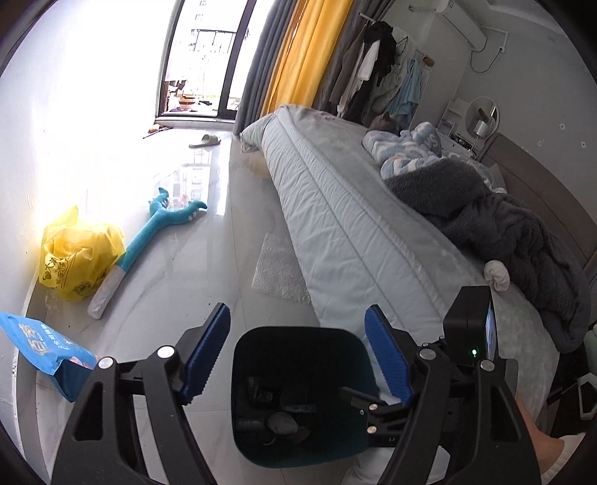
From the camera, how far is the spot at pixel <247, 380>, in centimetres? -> ~48 centimeters
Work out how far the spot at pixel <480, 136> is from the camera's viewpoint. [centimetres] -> ~156 centimeters
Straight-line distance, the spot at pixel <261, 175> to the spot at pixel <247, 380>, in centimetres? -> ~109 centimeters
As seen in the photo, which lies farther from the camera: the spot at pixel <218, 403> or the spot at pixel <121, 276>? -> the spot at pixel <121, 276>
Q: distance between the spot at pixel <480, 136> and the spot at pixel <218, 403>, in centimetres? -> ~278 centimeters
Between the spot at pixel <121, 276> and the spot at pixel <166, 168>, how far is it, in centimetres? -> ~76 centimeters
